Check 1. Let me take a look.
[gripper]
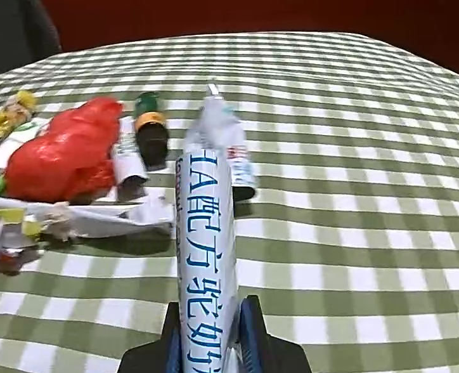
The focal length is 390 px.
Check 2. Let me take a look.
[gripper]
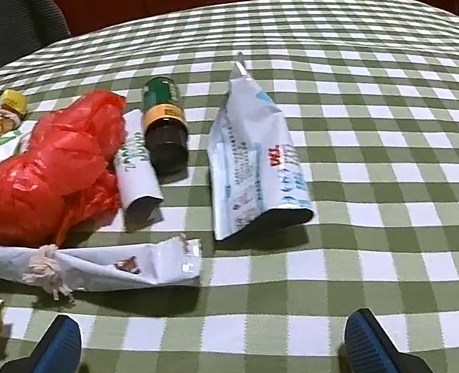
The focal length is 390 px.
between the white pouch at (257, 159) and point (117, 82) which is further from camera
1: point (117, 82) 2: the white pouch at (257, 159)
1
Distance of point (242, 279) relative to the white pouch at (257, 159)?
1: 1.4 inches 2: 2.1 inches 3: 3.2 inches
2
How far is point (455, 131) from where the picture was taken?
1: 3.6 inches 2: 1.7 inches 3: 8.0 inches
3
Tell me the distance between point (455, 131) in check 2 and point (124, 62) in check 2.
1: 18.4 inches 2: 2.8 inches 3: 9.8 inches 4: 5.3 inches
3
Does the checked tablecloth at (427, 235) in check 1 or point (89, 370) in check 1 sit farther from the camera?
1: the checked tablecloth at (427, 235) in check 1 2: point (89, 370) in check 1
1
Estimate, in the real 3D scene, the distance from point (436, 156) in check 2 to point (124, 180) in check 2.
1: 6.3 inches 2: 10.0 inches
1
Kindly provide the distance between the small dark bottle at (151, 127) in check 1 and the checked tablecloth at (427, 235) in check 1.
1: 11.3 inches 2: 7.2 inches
2
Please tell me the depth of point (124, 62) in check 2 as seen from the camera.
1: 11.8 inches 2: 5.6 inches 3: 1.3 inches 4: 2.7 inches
1
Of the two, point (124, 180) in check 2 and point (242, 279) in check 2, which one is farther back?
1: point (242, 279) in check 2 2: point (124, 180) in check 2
2
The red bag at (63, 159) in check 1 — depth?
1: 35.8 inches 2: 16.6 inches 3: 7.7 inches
3
